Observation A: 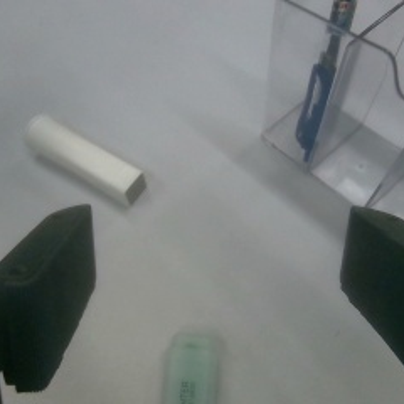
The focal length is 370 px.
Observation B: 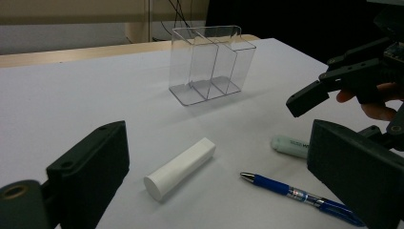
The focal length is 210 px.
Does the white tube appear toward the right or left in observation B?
right
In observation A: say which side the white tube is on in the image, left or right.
left
